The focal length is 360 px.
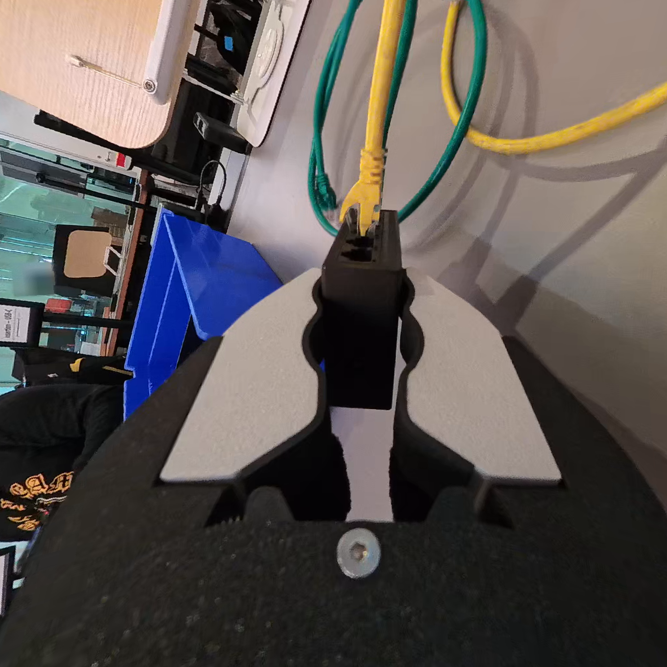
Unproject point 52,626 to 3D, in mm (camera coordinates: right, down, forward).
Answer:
(-35, 36, 53)

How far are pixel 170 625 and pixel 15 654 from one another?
1.9cm

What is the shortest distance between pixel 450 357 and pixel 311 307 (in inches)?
1.63

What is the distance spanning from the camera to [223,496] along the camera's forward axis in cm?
6.5

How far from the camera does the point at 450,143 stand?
6.66 inches

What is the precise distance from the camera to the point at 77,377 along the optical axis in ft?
4.296

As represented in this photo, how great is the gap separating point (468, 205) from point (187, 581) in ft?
0.614

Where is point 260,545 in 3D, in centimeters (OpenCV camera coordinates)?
(-1.0, 2.8, 5.4)

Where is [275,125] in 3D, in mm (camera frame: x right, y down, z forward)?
(-71, -263, 438)

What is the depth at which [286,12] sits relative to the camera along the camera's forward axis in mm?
440

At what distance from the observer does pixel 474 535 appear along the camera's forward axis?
0.052 metres

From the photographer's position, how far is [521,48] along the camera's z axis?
15.9 cm

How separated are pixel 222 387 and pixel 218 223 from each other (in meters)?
0.558

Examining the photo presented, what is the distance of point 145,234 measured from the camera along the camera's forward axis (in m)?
2.303

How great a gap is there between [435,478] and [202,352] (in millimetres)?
60

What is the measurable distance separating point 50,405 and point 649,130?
4.173ft

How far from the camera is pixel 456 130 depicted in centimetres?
16.6

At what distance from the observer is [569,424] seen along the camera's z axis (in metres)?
0.069
